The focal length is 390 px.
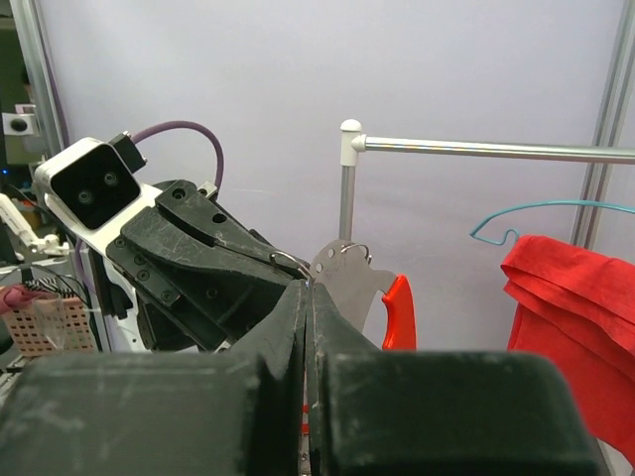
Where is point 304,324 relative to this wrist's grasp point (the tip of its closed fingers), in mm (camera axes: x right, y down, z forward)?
(0, 3, -50)

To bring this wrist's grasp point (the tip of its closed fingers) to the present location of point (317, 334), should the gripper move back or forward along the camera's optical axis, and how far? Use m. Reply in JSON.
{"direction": "back", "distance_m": 0.059}

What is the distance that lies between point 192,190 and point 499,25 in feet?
2.271

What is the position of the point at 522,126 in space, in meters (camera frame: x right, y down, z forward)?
(0.397, -0.219, 0.730)

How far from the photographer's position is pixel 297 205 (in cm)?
78.0

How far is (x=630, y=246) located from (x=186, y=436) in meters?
0.894

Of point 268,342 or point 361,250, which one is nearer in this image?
point 268,342

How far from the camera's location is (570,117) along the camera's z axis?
72.4cm

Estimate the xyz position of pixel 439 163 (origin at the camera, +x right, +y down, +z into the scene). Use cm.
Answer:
(24.6, -15.4, 75.3)

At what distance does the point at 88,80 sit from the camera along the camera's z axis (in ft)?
2.308

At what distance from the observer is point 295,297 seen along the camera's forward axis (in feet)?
0.398

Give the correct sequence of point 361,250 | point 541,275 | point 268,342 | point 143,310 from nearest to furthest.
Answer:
point 268,342, point 361,250, point 143,310, point 541,275

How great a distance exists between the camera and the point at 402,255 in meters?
0.815

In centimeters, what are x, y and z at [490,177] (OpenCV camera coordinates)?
(35.0, -12.9, 76.2)

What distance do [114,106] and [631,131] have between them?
0.941m

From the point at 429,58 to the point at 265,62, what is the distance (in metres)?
0.293

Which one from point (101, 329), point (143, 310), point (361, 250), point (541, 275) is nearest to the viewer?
point (361, 250)

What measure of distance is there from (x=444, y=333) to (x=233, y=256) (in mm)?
786

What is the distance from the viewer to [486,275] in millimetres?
829

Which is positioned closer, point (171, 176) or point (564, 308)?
point (564, 308)

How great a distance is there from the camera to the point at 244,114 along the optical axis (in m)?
0.724

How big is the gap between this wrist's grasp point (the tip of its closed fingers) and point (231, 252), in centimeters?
6.0

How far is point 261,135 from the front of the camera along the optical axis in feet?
2.415

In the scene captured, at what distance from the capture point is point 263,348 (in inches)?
3.23

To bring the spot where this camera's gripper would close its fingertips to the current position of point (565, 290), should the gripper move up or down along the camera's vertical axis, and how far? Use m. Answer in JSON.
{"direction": "down", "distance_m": 0.049}

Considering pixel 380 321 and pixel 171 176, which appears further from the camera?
pixel 380 321

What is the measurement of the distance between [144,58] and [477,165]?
651mm
